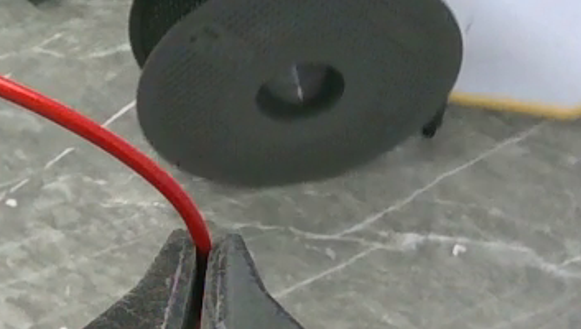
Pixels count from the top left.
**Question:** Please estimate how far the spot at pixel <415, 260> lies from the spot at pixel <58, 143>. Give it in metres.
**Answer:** Around 0.278 m.

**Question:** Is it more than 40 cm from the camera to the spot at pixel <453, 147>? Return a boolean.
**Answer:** True

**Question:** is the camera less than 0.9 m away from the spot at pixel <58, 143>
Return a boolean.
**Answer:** True

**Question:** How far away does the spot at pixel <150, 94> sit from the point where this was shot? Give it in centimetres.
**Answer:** Roughly 39.5 cm from the viewpoint.

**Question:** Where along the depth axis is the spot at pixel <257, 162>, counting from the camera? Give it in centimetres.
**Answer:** 46.6 cm, roughly.

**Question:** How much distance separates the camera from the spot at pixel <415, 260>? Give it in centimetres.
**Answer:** About 48.9 cm.

